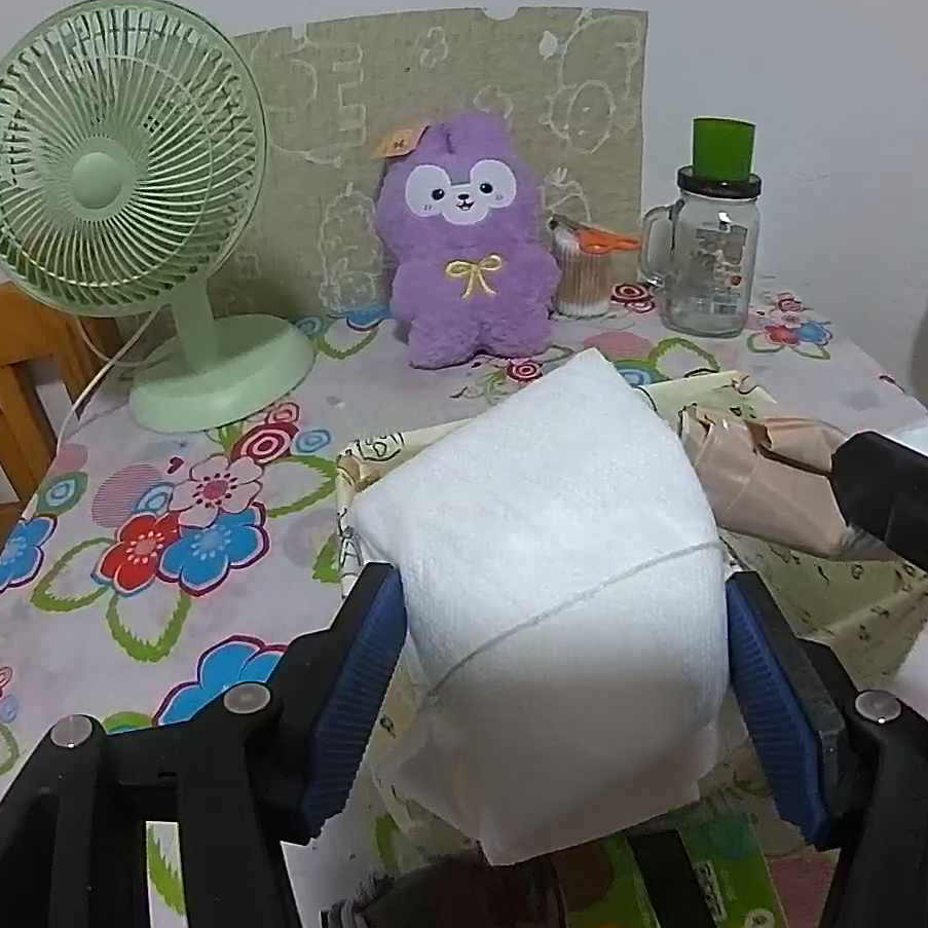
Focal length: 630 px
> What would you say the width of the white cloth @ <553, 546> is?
approx. 57 mm
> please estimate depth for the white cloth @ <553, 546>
approx. 110 mm
